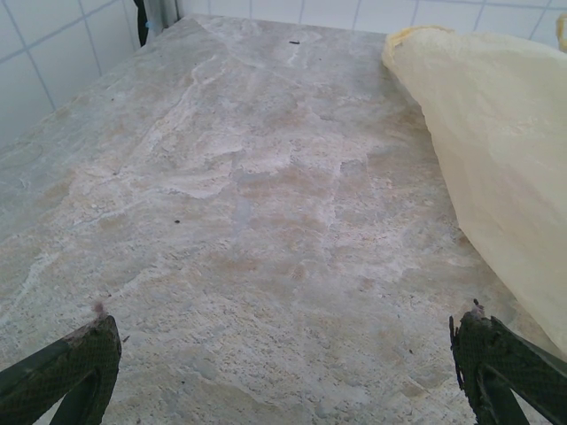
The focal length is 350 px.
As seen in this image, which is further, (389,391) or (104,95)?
(104,95)

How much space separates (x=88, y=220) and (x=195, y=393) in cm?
11.5

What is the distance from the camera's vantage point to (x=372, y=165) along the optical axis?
0.774 ft

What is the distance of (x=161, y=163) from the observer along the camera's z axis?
229 mm

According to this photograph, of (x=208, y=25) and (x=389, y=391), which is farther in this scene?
(x=208, y=25)

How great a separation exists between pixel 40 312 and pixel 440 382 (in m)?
0.172

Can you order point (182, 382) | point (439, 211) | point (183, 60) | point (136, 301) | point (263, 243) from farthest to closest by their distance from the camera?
point (183, 60), point (439, 211), point (263, 243), point (136, 301), point (182, 382)

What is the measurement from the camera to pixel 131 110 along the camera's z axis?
10.89 inches

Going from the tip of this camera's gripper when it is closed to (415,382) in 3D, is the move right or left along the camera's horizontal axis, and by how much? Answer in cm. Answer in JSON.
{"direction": "right", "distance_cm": 5.1}

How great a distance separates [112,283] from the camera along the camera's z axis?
0.163 metres

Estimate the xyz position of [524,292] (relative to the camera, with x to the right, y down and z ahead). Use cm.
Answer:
(10.5, 3.4, 14.9)

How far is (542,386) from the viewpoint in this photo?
0.210 feet

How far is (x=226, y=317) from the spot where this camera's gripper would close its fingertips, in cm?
6.4

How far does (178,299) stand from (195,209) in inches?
2.32

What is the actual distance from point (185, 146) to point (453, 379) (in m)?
0.206

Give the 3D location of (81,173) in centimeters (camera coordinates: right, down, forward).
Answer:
(-12.8, -2.6, 21.9)

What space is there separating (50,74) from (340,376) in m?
0.370

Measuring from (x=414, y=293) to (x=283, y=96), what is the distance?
0.205 m

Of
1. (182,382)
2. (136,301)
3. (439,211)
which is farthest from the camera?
(439,211)

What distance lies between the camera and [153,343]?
0.143 meters

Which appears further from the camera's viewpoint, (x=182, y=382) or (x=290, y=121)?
(x=290, y=121)

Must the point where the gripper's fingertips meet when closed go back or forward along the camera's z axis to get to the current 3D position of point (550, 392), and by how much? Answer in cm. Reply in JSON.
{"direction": "back", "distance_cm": 3.3}

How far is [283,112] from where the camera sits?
0.283 m

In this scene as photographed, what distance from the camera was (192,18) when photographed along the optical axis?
44.9 cm

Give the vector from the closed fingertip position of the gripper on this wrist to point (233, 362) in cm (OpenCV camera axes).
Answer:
(-2.1, 2.7, 4.4)

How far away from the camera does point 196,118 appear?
271mm

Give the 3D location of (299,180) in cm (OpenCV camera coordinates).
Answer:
(1.1, -2.2, 22.2)
